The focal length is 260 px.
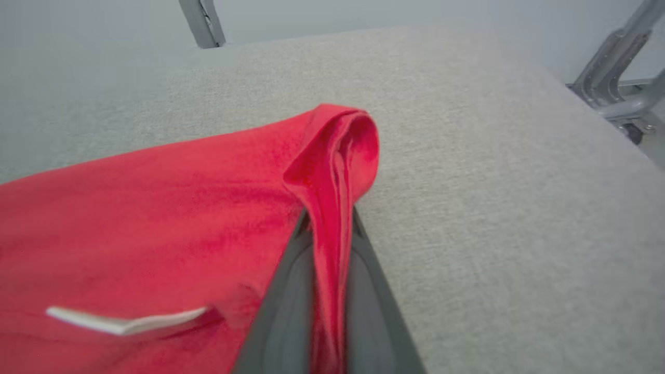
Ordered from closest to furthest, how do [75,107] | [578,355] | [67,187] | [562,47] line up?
[578,355] → [67,187] → [75,107] → [562,47]

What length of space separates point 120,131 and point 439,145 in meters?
0.25

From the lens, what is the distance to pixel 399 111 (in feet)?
0.67

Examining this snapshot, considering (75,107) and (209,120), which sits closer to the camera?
(209,120)

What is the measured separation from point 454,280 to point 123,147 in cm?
24.1

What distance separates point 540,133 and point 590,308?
0.13m

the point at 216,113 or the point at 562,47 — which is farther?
the point at 562,47

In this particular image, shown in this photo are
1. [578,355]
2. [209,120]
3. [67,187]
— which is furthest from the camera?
[209,120]

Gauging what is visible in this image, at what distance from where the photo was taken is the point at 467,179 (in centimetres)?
16.5

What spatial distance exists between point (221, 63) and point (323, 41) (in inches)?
4.58

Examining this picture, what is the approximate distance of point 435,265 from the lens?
133mm

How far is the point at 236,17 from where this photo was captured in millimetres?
526

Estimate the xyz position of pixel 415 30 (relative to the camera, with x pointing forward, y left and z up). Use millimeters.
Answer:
(301, -100, 184)

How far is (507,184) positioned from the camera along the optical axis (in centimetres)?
16.2

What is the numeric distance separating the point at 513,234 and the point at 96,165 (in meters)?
0.26

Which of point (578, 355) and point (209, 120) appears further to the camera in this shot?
point (209, 120)

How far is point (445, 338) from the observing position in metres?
0.11

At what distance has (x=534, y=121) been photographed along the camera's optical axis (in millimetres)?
200

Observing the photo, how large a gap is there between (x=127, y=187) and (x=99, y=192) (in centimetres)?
1.8

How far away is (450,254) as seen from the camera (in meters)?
0.14

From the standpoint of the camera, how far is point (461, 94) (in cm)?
22.0

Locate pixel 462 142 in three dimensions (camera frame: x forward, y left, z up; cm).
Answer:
(18.4, -9.5, 3.1)

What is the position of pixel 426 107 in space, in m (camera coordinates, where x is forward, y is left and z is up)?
(0.208, -0.078, 0.063)
